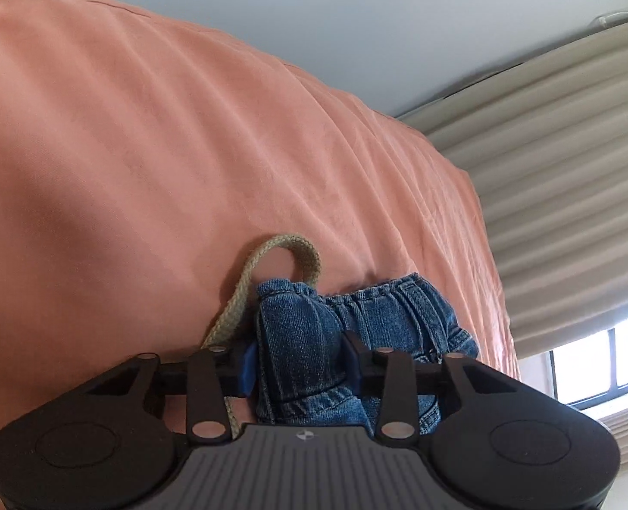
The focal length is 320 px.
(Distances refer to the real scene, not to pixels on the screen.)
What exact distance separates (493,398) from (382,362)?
40 mm

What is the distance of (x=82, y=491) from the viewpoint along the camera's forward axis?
3.3cm

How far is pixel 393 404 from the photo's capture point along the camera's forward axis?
71 millimetres

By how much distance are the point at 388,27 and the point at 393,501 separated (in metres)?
1.161

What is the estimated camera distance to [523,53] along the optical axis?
1177 millimetres

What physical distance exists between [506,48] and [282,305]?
1711 mm

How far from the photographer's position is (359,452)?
0.054 meters

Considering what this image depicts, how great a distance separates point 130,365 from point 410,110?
1.842 m

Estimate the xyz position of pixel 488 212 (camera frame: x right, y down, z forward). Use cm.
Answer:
(90.4, -22.0, 149.3)

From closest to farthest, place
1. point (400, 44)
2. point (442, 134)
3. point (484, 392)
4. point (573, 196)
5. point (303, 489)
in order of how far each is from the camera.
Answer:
1. point (303, 489)
2. point (484, 392)
3. point (400, 44)
4. point (573, 196)
5. point (442, 134)

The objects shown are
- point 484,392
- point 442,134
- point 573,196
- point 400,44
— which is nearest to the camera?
point 484,392

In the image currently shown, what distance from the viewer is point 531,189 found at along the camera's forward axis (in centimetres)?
134.8

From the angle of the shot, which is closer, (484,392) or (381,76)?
(484,392)

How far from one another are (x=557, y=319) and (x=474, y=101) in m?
1.235

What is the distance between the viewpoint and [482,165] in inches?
58.33

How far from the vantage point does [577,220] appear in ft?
3.993

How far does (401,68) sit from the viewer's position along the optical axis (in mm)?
1152

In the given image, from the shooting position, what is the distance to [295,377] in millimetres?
120

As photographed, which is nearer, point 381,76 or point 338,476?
point 338,476

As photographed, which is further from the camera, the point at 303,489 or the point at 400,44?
the point at 400,44

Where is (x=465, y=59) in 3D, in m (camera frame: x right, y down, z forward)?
(0.708, -0.909, 1.180)

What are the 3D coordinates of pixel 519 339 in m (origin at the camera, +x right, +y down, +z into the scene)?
(1.116, 0.453, 1.455)

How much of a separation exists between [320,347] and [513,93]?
1811mm
